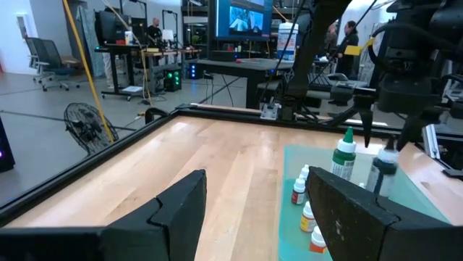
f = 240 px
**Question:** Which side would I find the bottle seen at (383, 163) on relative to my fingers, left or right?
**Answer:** Should be right.

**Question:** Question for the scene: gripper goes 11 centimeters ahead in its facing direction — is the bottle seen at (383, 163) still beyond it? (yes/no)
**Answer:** yes

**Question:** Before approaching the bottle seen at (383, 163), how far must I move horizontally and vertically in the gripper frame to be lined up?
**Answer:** The gripper should go 21.6 centimeters right and 10.8 centimeters down.

